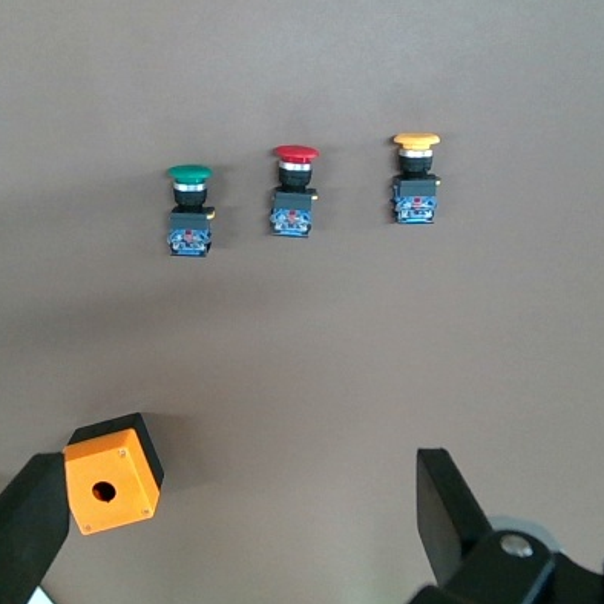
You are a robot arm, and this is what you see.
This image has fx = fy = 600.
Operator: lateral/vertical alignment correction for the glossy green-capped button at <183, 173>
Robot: left: 70 mm / up: 80 mm
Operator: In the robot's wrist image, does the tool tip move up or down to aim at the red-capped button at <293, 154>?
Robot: up
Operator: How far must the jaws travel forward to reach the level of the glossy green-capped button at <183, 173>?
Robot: about 359 mm
